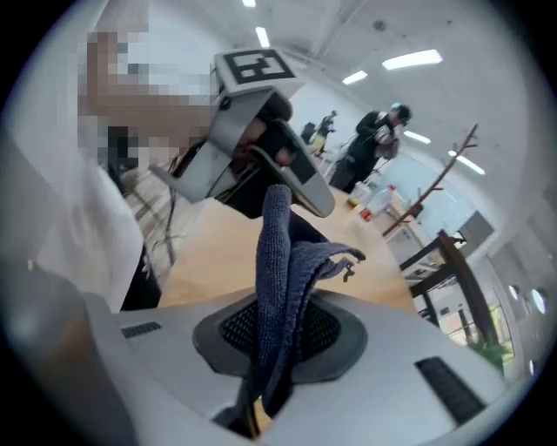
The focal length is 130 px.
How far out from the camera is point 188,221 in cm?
118.0

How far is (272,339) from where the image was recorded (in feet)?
0.23

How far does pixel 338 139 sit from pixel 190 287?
5.75m

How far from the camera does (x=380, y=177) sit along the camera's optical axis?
14.805 ft

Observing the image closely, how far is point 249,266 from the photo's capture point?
248 millimetres

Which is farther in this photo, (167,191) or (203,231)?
(167,191)

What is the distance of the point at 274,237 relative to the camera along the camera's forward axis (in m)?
0.08

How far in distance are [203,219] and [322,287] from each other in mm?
314

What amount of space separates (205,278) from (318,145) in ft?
16.46

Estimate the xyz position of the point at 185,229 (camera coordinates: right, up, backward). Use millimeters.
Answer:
(-917, -79, -1110)

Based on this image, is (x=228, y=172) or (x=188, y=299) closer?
(x=228, y=172)

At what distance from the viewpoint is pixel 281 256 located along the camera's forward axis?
3.11 inches

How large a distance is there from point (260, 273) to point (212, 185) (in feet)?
0.26

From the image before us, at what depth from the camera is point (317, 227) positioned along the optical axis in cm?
42.0

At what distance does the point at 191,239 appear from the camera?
0.23 metres

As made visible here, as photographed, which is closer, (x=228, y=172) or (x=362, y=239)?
(x=228, y=172)

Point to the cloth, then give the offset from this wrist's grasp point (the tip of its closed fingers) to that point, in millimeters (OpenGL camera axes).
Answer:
(277, 253), offset (5, 33, 28)

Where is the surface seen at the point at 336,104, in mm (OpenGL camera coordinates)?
(2074, 4358, -3766)
